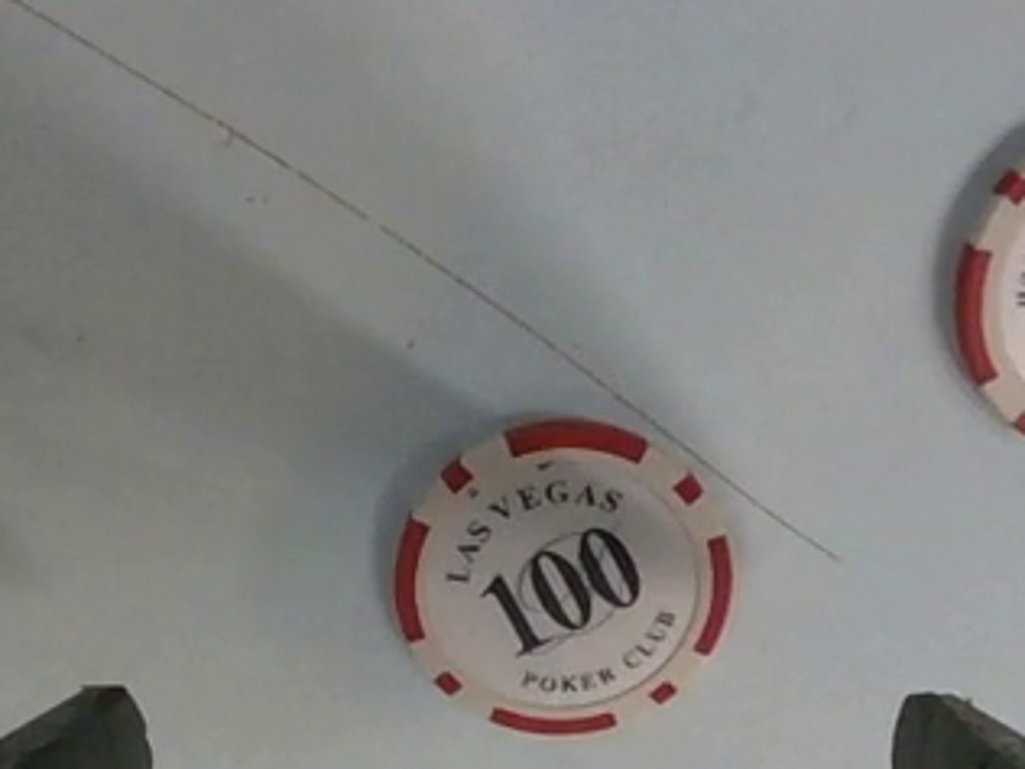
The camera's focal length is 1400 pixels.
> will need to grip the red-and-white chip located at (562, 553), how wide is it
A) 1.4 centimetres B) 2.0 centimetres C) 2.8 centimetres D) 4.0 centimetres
D
